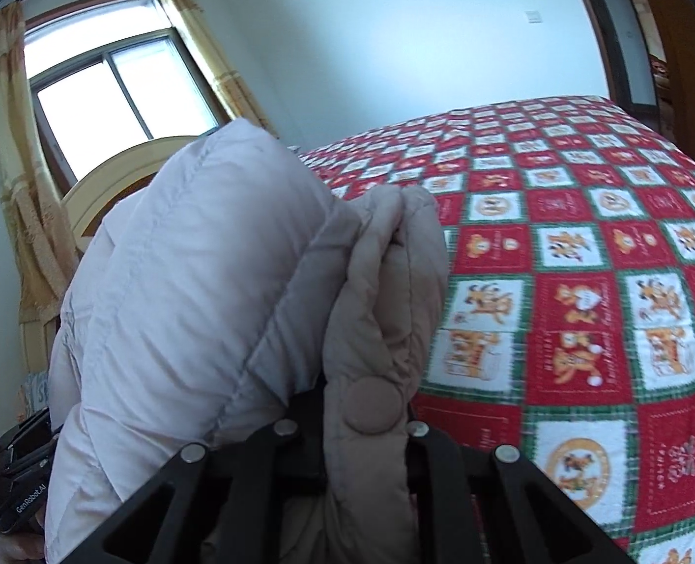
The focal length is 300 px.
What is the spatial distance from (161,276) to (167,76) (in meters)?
2.210

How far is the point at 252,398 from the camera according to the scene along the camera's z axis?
0.091 m

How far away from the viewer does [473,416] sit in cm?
19.5

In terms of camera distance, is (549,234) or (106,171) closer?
(549,234)

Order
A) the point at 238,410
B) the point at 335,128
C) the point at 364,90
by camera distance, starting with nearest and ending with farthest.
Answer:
the point at 238,410 → the point at 364,90 → the point at 335,128

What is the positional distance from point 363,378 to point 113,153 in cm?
182.2

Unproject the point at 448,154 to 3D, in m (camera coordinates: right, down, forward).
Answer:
(0.236, -0.298, 0.631)

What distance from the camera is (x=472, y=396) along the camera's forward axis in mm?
209

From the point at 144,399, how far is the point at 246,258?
60 millimetres

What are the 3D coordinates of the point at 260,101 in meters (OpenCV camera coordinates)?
(-0.675, -1.421, 1.984)

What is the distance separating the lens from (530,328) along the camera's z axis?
0.751ft

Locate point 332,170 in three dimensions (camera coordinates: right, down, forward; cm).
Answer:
(-4.6, -35.0, 90.0)

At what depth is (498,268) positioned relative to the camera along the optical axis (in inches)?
11.90

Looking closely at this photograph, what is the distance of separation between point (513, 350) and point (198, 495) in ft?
0.802

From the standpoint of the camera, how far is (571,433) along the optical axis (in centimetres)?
14.5

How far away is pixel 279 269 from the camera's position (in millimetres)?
100

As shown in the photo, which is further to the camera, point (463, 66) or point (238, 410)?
point (463, 66)

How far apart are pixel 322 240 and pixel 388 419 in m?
0.065

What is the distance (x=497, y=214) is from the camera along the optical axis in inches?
14.68

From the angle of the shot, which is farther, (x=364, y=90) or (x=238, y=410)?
(x=364, y=90)

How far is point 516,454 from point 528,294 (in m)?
0.241

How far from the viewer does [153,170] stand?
1.237 meters

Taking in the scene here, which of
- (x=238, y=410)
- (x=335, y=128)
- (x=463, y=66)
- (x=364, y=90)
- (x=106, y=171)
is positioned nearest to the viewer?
(x=238, y=410)
